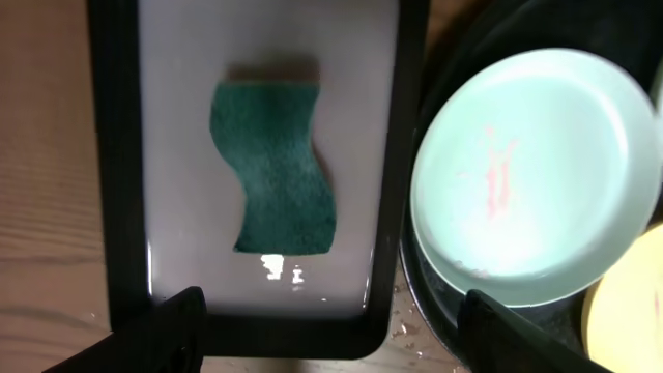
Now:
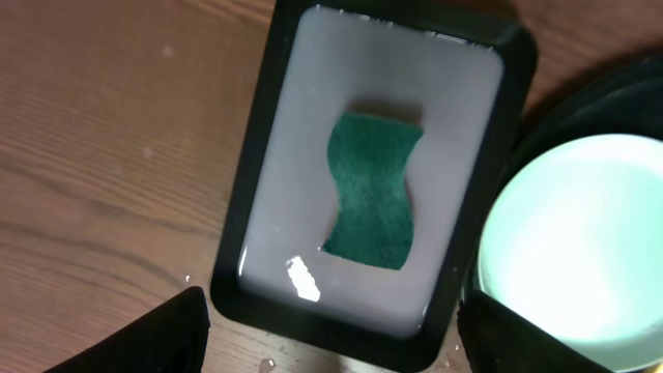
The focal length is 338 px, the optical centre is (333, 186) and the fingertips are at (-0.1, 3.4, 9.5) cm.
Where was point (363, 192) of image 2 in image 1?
[266, 175]
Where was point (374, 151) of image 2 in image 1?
[266, 124]
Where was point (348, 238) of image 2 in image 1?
[262, 231]
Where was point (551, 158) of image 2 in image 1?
[473, 87]
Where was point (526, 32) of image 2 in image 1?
out of view
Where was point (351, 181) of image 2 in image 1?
[249, 165]
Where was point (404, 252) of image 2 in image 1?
[329, 231]
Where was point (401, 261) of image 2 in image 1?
[328, 242]
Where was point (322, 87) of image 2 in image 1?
[189, 56]
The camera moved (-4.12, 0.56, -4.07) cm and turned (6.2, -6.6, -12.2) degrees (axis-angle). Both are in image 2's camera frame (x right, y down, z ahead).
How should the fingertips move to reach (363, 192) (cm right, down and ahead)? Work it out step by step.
Match in image 1: (266, 175)
Lens distortion: small
Corrected for the turn = (266, 175) rotated by (-6.2, 6.6, 12.2) degrees = (305, 202)
Disparity in x = 305 − 363 = -58 px
Pixels from centre = 305 − 333 = -28 px
Depth = (focal length × move right − pixels from centre × move ahead) / disparity = (338 × (-4.12) − (-28) × (-4.07)) / (-58) = (-1392.56 − 113.96) / (-58) = -1506.52 / (-58) = 26.0 cm
Right of the camera = (x − centre x) × depth / focal length = (363 − 333) × 26.0 / 338 = 2.3 cm
Down from the camera = (y − centre y) × depth / focal length = (192 − 186) × 26.0 / 338 = 0.5 cm
From the fingertips = (right, down, depth) − fingertips = (2.3, 0.5, 26.0) − (-0.1, 3.4, 9.5) = (2.4, -2.9, 16.5) cm
If I closed now, would that point be between the fingertips? no
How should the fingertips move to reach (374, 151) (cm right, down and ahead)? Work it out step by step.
Match in image 1: (266, 124)
Lens distortion: small
Corrected for the turn = (266, 124) rotated by (-6.2, 6.6, 12.2) degrees = (316, 153)
Disparity in x = 316 − 374 = -58 px
Pixels from centre = 316 − 333 = -17 px
Depth = (focal length × move right − pixels from centre × move ahead) / disparity = (338 × (-4.12) − (-17) × (-4.07)) / (-58) = (-1392.56 − 69.19) / (-58) = -1461.75 / (-58) = 25.2 cm
Right of the camera = (x − centre x) × depth / focal length = (374 − 333) × 25.2 / 338 = 3.1 cm
Down from the camera = (y − centre y) × depth / focal length = (151 − 186) × 25.2 / 338 = -2.6 cm
From the fingertips = (right, down, depth) − fingertips = (3.1, -2.6, 25.2) − (-0.1, 3.4, 9.5) = (3.2, -6.0, 15.7) cm
If I closed now, would that point be between the fingertips? no
